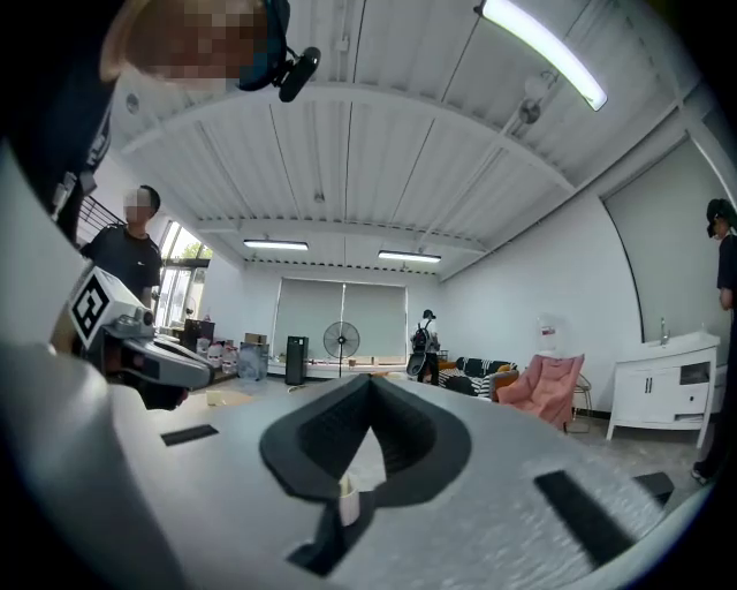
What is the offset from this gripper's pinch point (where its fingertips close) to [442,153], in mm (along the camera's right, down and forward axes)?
(762, -1461, 1346)

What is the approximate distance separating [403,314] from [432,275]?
1.455m

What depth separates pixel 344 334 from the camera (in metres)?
3.748

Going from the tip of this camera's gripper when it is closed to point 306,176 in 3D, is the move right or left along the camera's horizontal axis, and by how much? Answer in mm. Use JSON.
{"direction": "left", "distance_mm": 760}

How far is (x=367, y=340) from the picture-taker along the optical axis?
4425 millimetres

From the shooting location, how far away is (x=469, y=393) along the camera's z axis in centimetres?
236.6

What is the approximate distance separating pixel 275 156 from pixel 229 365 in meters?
4.043

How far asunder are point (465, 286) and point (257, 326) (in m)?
5.393

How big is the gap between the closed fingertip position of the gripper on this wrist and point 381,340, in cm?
455.8

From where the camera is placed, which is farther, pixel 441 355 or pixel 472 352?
pixel 441 355

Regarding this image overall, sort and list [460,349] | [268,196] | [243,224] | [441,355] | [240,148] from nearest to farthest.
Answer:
1. [240,148]
2. [268,196]
3. [243,224]
4. [460,349]
5. [441,355]

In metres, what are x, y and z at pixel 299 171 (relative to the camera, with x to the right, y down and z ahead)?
(-0.825, -1.386, 1.721)

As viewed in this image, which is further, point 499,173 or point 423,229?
point 423,229

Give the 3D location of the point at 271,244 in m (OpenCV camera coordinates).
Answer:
(-1.724, -0.769, 2.725)

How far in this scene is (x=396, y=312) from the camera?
15.391 feet

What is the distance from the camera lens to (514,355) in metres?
2.317

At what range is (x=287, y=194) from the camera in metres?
2.081

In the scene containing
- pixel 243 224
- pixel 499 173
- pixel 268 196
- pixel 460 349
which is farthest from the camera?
pixel 460 349

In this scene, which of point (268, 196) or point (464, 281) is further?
point (464, 281)

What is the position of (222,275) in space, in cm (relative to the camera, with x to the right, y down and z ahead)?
(-436.6, -38.5, 420.8)

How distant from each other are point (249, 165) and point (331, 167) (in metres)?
1.002

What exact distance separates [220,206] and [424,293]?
502.3 centimetres

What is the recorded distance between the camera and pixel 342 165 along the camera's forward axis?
1.674 metres

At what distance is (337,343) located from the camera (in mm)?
3747

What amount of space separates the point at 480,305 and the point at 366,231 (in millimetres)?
2781

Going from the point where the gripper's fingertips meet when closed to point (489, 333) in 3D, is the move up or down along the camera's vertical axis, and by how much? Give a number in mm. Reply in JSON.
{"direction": "down", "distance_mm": 827}

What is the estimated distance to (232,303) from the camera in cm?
408.3
